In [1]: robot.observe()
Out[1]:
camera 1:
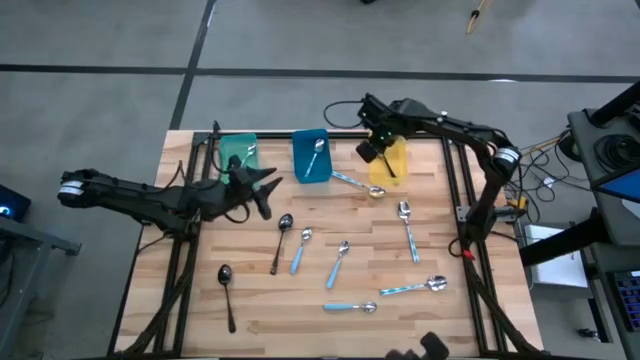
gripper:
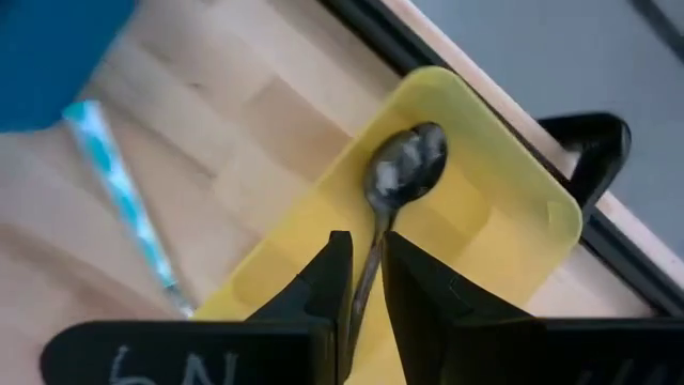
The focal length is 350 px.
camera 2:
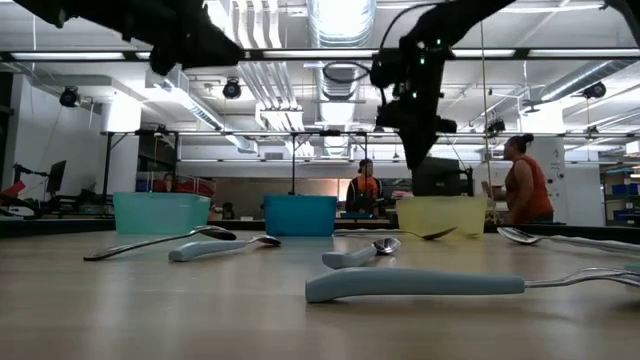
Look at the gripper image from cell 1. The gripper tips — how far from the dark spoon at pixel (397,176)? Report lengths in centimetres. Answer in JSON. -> {"value_cm": 11.0}
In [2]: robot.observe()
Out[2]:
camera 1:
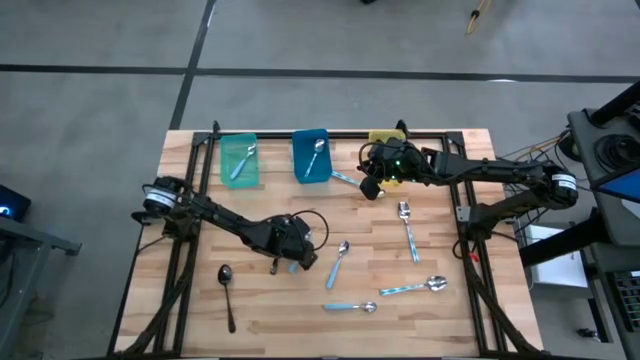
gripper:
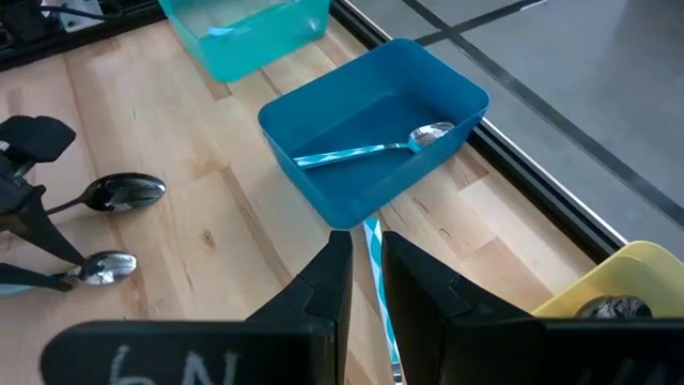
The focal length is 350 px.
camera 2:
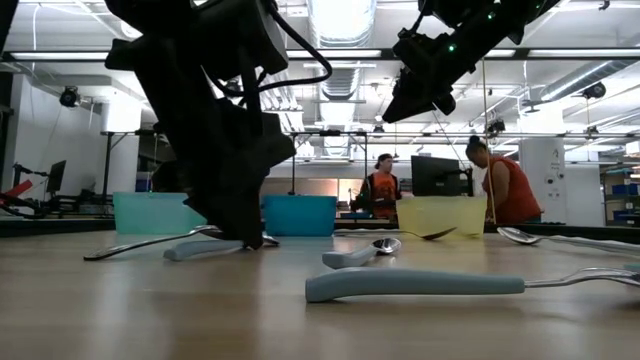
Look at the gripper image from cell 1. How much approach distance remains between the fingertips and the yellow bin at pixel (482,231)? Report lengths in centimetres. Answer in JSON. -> {"value_cm": 12.4}
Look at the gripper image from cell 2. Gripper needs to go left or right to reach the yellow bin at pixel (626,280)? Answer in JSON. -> {"value": "right"}
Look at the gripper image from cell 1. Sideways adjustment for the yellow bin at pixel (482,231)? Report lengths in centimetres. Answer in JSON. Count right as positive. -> {"right_cm": 9.0}
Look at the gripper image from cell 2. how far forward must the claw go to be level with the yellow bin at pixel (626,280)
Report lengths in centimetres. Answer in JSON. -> {"value_cm": 11.2}
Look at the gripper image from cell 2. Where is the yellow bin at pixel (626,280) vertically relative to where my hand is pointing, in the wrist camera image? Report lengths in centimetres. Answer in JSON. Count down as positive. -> {"down_cm": 9.2}
